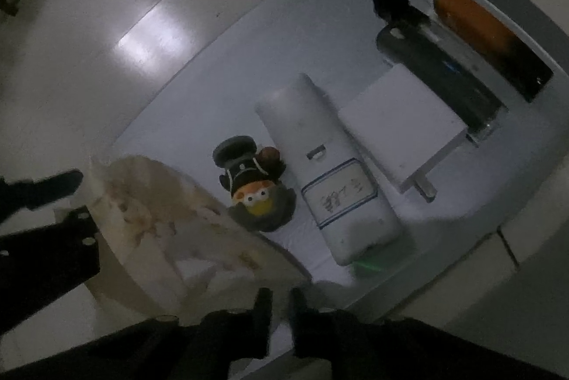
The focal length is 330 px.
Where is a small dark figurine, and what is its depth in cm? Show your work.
Position in the image: (262, 203)
Endpoints: (242, 136), (270, 231)
Apparent span = √((270 − 242)² + (231 − 136)²) = 99 px
Physical span ≈ 7.4 cm
Depth = focal length × physical span ÷ apparent span = 330 × 7.4 ÷ 99 = 24.7 cm
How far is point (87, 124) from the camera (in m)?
0.349
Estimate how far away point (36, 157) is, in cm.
39.3
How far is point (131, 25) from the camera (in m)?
0.342
